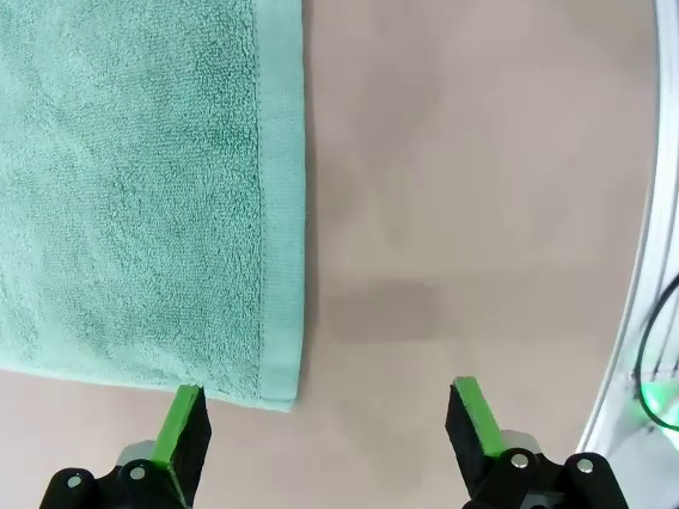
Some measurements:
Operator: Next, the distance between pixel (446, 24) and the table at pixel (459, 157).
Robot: Approx. 5.2 centimetres
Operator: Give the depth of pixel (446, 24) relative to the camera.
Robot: Approx. 14.3 centimetres
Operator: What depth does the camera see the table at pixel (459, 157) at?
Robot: Approx. 16.0 centimetres
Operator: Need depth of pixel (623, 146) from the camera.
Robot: Approx. 15.2 centimetres
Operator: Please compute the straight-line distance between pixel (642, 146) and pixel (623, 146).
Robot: Approx. 1.1 centimetres
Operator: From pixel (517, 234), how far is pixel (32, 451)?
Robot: Approx. 34.8 centimetres
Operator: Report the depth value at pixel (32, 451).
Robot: Approx. 24.2 centimetres
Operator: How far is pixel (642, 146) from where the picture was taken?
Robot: Approx. 15.1 centimetres
